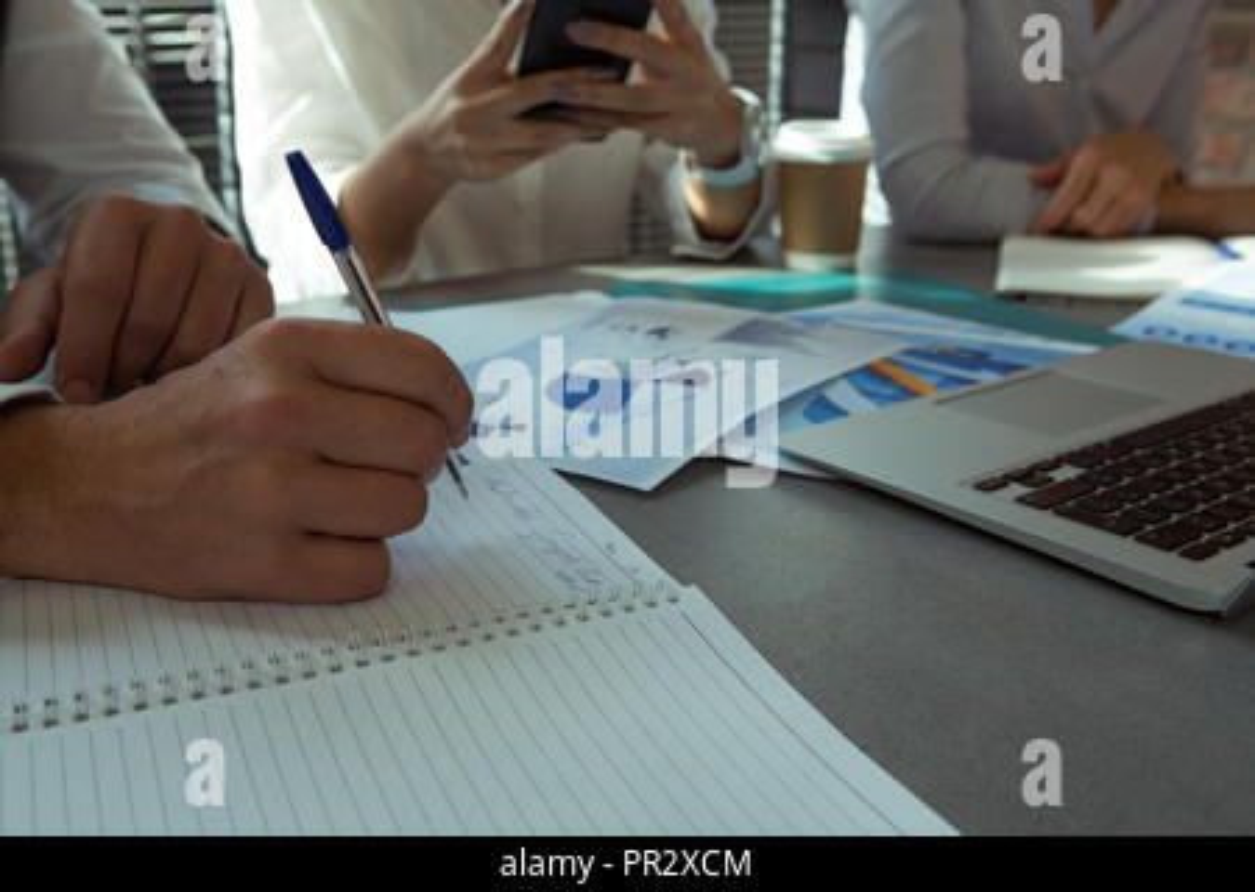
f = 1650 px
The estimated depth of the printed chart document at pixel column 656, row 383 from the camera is 856 mm.
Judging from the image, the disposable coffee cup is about 98 mm long.
